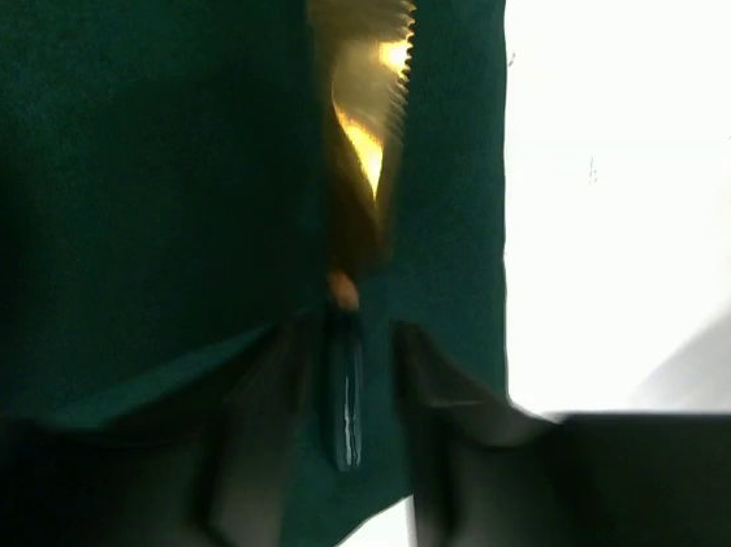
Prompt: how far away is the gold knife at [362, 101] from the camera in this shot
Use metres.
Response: 0.138 m

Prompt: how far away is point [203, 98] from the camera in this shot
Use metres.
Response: 0.118 m

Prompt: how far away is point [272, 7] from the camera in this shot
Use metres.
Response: 0.118 m

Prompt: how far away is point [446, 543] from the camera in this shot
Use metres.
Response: 0.068 m

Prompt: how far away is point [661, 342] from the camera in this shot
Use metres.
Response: 0.321 m

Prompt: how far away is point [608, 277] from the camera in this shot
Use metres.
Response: 0.258 m

